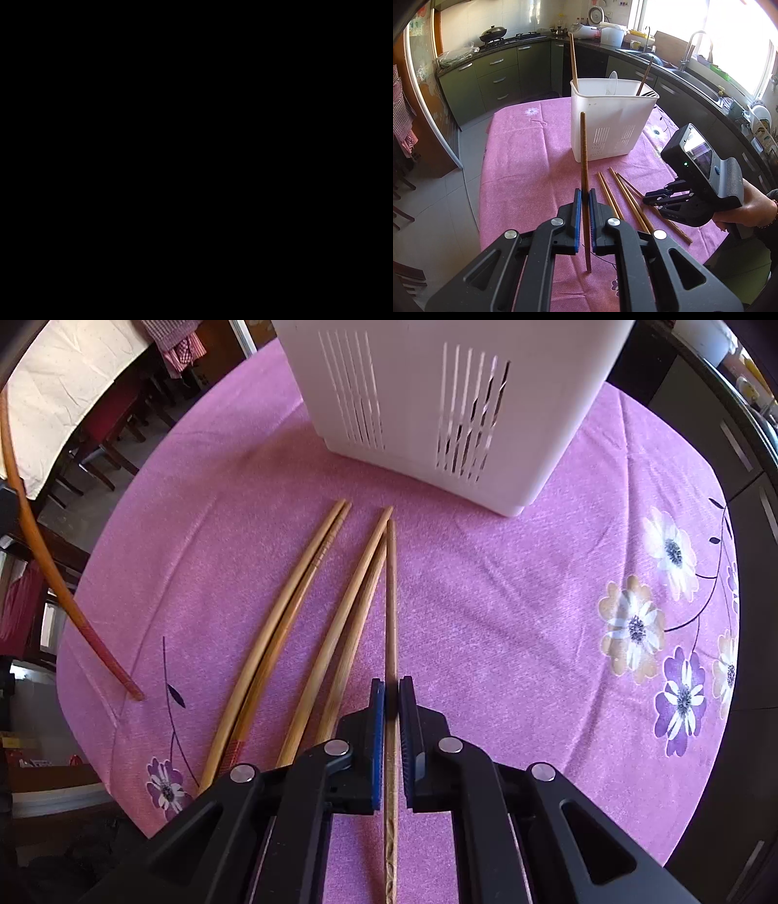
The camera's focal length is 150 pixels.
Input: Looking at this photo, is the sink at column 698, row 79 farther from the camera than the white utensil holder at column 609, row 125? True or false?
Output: True.
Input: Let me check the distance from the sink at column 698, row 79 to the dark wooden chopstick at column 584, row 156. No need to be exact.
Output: 129 cm.
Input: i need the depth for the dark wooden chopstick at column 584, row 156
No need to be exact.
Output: 14 cm.
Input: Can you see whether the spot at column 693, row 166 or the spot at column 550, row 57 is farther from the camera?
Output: The spot at column 550, row 57.
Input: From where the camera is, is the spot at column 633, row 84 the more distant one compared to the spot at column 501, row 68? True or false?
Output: False.
